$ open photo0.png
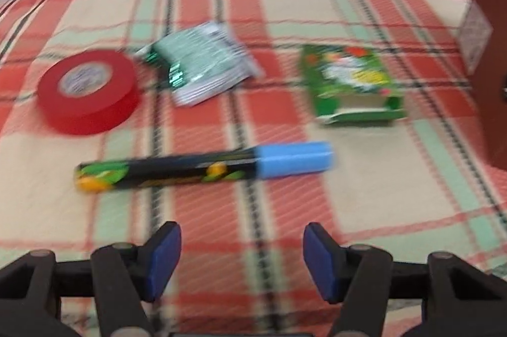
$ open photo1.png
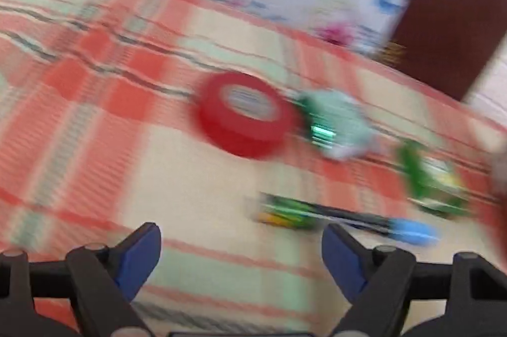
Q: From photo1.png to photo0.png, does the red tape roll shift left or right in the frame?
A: left
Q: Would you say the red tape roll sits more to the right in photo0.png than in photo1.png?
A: no
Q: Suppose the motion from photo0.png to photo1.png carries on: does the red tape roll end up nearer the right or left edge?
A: right
